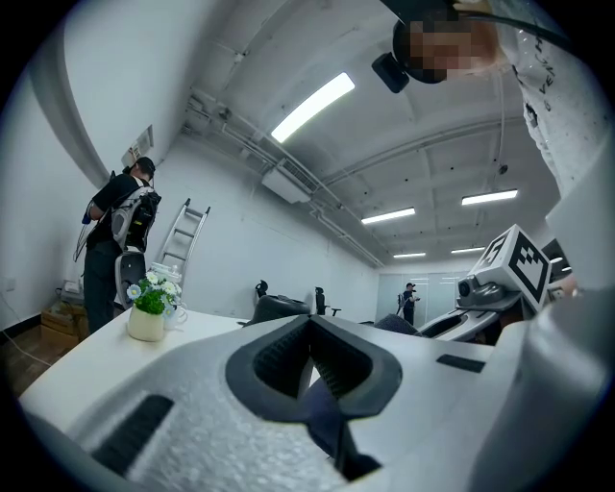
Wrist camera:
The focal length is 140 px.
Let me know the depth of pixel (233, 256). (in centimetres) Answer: 240.8
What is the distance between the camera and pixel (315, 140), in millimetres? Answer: 2376
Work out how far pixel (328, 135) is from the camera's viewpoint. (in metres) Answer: 2.228
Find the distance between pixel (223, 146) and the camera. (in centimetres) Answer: 233.9
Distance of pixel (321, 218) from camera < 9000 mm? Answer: yes
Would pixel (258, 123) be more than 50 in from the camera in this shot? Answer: yes
